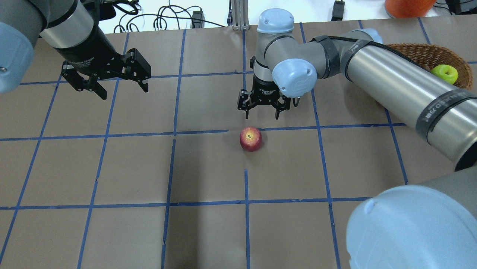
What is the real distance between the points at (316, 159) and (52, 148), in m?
0.894
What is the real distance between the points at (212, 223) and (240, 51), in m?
0.649
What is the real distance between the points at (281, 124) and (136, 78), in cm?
51.7
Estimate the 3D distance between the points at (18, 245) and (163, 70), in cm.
71.5
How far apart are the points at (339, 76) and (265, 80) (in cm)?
43.3
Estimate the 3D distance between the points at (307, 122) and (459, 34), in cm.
71.4
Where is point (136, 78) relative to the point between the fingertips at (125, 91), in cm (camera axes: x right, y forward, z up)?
4.2, -5.1, 1.6
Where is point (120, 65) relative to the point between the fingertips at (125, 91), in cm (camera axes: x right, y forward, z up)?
2.7, -8.6, 3.2
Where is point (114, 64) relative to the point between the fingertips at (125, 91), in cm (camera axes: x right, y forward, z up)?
2.1, -9.2, 3.2
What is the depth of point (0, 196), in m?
0.833
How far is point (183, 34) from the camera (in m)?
1.085
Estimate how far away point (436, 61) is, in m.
0.926
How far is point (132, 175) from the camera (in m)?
0.836
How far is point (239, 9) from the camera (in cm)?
97.6
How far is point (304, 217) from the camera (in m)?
0.760
